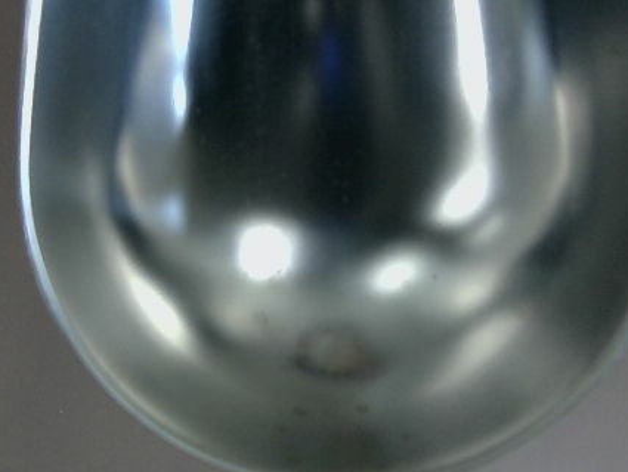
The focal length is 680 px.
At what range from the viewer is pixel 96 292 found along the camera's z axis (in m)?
0.132

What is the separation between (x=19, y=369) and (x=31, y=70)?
0.968ft

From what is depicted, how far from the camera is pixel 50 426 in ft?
1.363

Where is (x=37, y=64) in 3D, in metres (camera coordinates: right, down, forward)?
(-0.057, -0.036, 0.138)

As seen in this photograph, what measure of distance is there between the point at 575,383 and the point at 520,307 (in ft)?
0.056

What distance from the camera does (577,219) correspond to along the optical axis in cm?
14.0

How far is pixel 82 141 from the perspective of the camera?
13.6 centimetres

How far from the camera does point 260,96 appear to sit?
136mm

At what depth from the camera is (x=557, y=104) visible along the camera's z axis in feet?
0.460

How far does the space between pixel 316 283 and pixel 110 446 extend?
0.346 metres

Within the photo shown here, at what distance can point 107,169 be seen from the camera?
136mm

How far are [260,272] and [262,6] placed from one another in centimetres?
5.4

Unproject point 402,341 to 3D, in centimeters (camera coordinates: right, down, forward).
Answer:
(1.7, 2.0, 13.1)

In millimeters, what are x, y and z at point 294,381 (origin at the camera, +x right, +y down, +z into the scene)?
(-4, 27, 128)

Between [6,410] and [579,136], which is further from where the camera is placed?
[6,410]

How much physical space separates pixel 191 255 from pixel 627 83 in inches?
3.74

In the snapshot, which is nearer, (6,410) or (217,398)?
(217,398)

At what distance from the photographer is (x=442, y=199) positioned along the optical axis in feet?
0.454

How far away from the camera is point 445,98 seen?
139 mm

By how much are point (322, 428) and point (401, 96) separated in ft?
0.217
